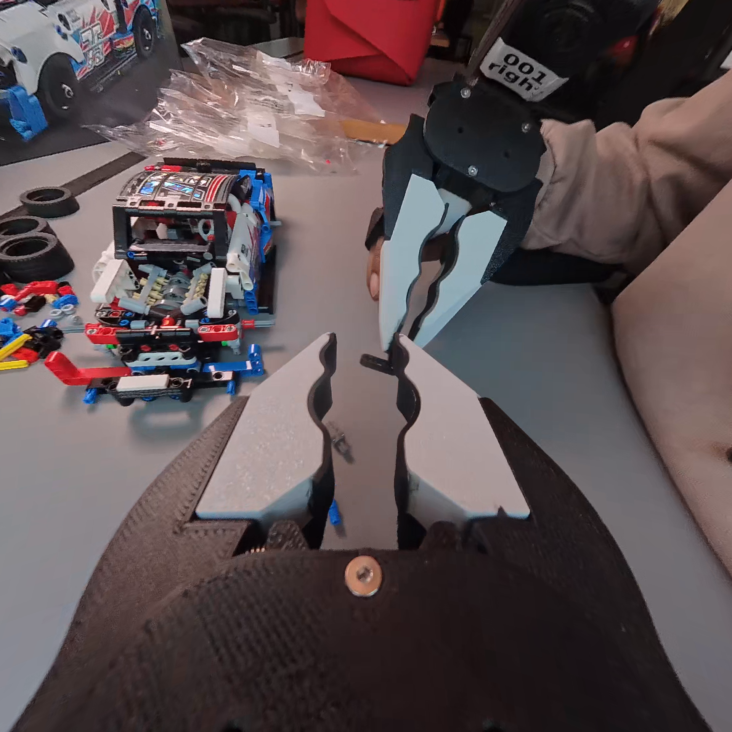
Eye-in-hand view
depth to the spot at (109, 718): 37mm
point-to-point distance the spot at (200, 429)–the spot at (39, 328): 147mm
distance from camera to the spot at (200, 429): 185mm
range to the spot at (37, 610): 127mm
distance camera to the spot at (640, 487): 191mm
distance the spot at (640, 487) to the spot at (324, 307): 254mm
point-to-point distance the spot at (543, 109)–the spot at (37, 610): 1019mm
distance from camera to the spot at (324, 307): 268mm
